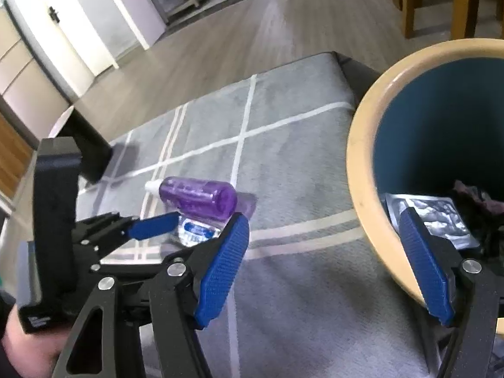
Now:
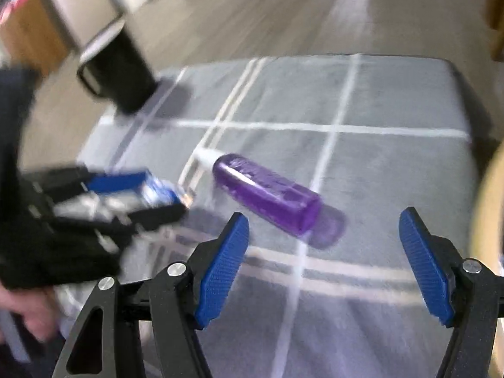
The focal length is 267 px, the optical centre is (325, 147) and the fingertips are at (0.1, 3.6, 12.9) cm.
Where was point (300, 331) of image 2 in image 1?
[239, 293]
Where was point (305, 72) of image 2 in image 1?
[217, 103]
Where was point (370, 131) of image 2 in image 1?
[267, 128]
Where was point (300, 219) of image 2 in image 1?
[218, 205]
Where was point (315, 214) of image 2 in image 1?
[233, 201]
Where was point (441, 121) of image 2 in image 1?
[323, 100]
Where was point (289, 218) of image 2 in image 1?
[212, 207]
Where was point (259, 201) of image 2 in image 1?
[189, 202]
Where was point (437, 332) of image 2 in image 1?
[348, 265]
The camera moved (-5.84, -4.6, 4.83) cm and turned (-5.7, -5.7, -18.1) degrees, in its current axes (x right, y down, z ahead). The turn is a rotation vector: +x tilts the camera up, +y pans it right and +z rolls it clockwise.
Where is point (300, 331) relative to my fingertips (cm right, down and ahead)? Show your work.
Match in image 1: (239, 293)
Lens distortion: too large to triangulate
Depth by eye ≈ 13.8 cm
Right of the camera ≈ -1.6 cm
Down from the camera ≈ 11.5 cm
Offset = (right, down, depth) − fingertips = (-1.6, 11.5, 13.8) − (0.1, 3.6, 12.9) = (-1.7, 7.9, 0.9) cm
Would the fingertips close on that exact spot? no
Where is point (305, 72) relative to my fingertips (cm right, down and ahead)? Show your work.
Match in image 1: (217, 103)
Lens distortion: too large to triangulate
Depth by eye ≈ 28.5 cm
Right of the camera ≈ -2.2 cm
Down from the camera ≈ -8.3 cm
Offset = (right, down, depth) − fingertips = (-2.2, -8.3, 28.5) − (0.1, 3.6, 12.9) = (-2.3, -11.9, 15.6) cm
Would the fingertips close on that exact spot? no
